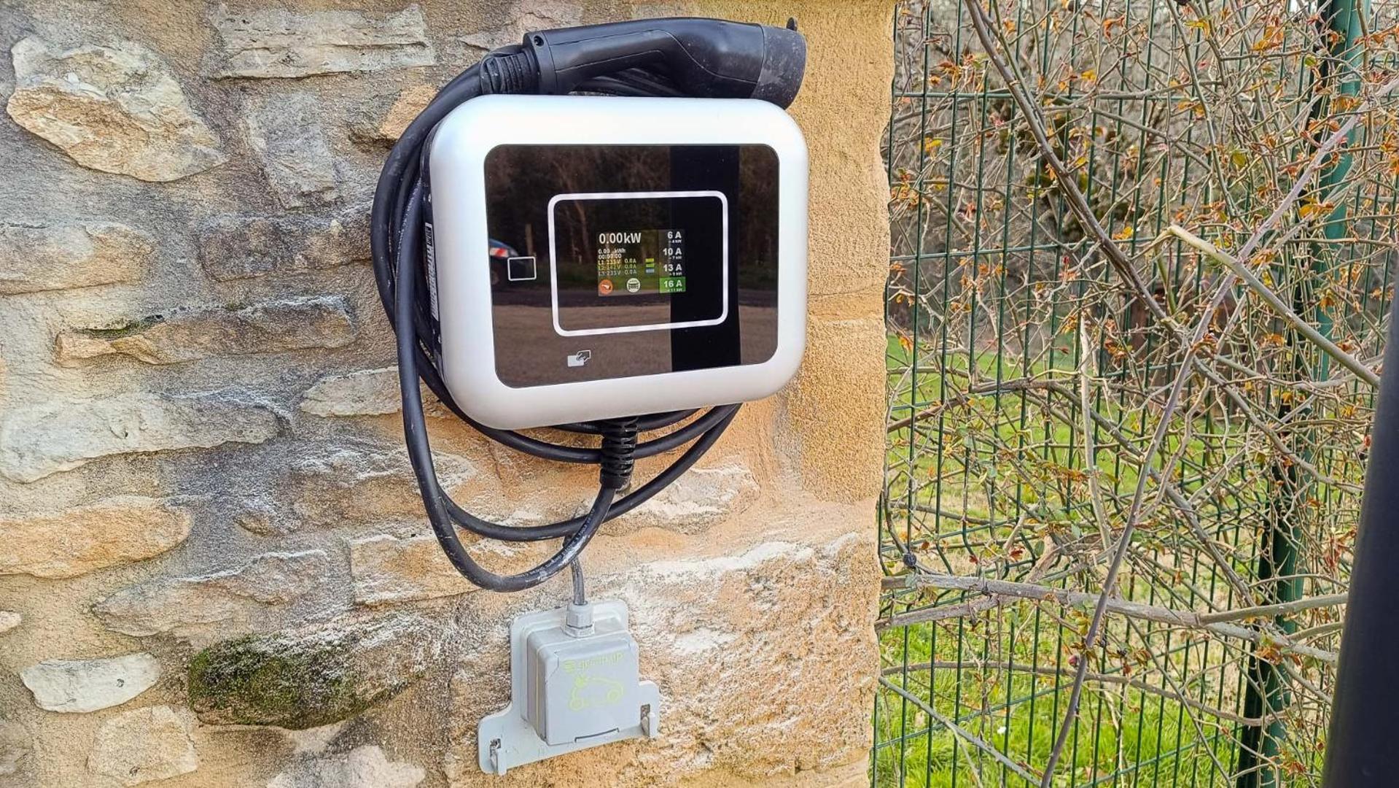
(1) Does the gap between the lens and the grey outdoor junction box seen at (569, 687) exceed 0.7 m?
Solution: Yes
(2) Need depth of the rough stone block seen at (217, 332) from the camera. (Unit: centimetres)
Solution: 126.8 cm
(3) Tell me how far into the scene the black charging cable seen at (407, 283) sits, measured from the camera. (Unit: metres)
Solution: 1.212 m
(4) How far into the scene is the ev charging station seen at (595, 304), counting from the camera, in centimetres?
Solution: 122.6 cm
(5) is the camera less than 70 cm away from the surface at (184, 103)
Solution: No
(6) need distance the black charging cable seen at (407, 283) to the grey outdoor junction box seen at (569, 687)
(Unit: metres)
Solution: 0.378 m
